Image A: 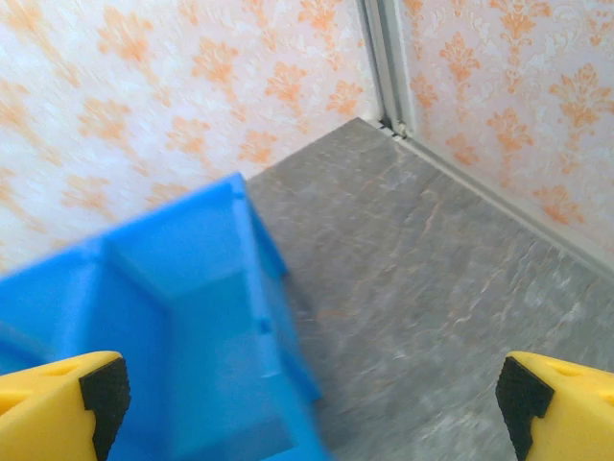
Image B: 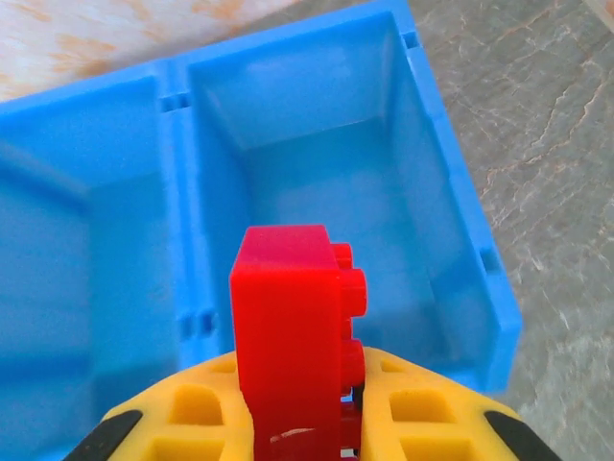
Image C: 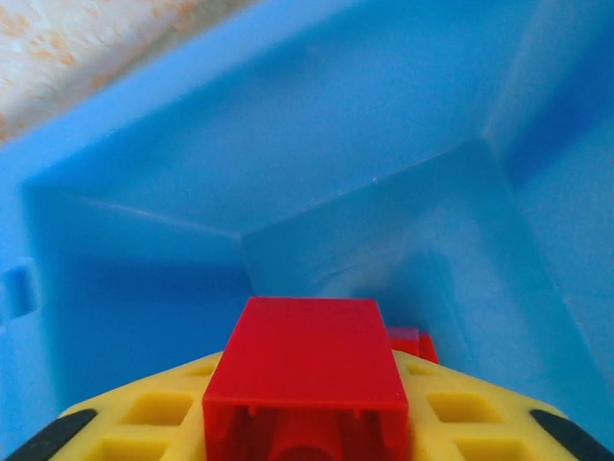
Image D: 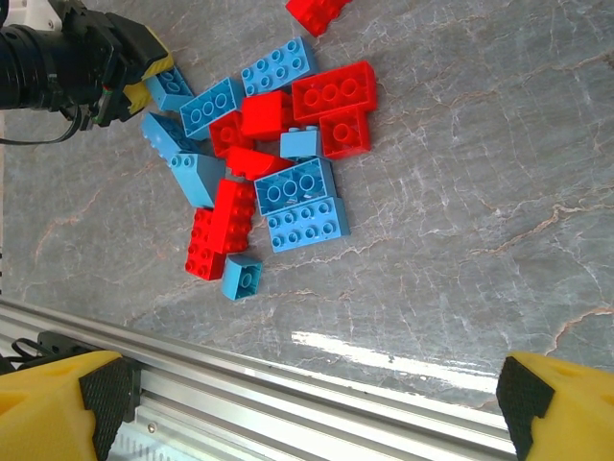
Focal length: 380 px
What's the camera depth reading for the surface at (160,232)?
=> 40.7 cm
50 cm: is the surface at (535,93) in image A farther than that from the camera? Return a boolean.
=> false
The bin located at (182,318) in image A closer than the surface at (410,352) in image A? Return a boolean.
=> false
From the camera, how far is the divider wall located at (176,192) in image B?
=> 21.1 cm
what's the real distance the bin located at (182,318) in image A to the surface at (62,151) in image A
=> 23.7 cm
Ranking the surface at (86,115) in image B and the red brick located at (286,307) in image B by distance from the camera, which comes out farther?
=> the surface at (86,115) in image B
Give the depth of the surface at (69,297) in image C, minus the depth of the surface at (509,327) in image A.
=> -19.5 cm
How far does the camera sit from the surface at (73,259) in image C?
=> 10.0 cm
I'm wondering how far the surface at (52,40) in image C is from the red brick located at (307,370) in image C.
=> 23.2 cm
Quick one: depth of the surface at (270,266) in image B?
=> 6.5 cm
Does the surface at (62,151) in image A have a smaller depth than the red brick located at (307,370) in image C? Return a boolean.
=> false
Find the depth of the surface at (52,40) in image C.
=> 20.2 cm
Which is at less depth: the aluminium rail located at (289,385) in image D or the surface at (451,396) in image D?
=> the surface at (451,396) in image D
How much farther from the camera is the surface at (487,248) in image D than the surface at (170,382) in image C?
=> 18.4 cm
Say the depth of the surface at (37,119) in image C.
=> 23.7 cm
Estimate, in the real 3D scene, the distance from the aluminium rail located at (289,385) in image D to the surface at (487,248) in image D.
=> 20.5 cm
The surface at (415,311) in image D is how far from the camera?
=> 28.0 cm
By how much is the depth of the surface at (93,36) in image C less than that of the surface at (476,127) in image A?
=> 22.5 cm
